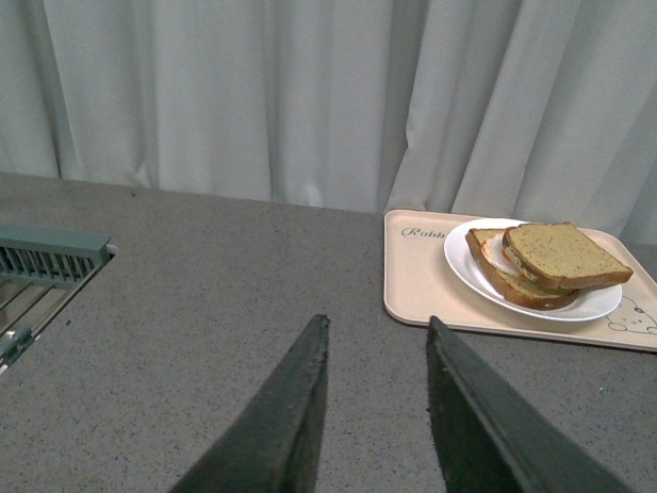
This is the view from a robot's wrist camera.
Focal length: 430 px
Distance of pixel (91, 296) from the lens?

51.4 cm

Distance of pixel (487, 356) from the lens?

46.6 cm

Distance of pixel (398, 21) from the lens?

57.4 cm

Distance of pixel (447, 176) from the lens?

68.1 cm

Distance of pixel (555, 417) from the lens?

40.4 cm

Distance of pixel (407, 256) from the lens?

61.6 cm

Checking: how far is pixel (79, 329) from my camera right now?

46.6 cm

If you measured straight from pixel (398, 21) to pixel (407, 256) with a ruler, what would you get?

32.2 cm

